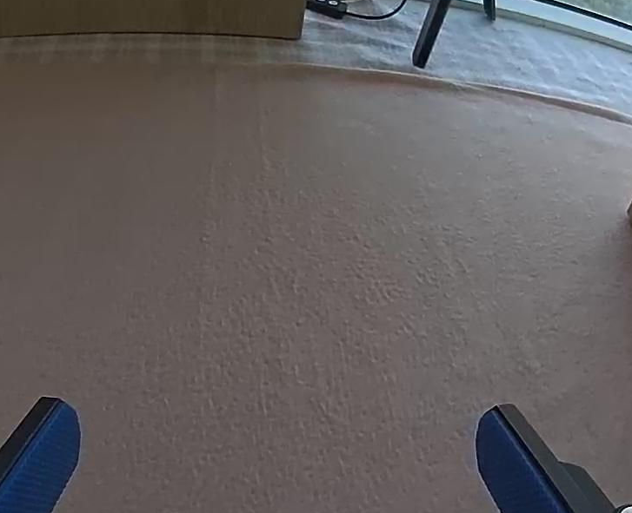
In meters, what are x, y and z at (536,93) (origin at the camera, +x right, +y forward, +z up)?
(0.225, 0.490, 0.163)

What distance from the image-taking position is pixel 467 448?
256mm

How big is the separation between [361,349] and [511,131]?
0.864 ft

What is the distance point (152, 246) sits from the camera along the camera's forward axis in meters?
0.299

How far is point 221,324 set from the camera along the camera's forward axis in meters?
0.277

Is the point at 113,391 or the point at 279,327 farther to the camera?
the point at 279,327

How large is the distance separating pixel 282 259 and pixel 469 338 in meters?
0.118

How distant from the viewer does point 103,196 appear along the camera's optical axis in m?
0.314

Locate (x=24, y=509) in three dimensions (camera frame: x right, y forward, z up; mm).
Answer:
(-51, 77, -45)

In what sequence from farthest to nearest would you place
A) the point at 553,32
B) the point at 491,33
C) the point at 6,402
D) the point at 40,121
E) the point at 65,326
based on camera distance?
the point at 553,32, the point at 491,33, the point at 40,121, the point at 65,326, the point at 6,402

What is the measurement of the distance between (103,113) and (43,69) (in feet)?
0.297

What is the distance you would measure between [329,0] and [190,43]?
0.164 m

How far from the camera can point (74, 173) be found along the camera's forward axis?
323 mm

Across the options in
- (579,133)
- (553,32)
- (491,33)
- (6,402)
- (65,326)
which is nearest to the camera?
(6,402)

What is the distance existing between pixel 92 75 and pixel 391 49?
0.277 m

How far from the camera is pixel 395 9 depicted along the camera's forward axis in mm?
543

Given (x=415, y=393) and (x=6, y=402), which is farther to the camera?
(x=415, y=393)

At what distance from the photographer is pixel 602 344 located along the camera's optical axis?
0.312 m

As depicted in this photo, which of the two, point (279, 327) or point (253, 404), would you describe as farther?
point (279, 327)

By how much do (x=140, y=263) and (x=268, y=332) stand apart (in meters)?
0.083

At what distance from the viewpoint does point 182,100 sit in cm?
38.4

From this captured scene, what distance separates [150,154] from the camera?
0.344m

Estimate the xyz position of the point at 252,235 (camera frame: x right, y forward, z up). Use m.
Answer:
(-0.038, 0.316, 0.012)
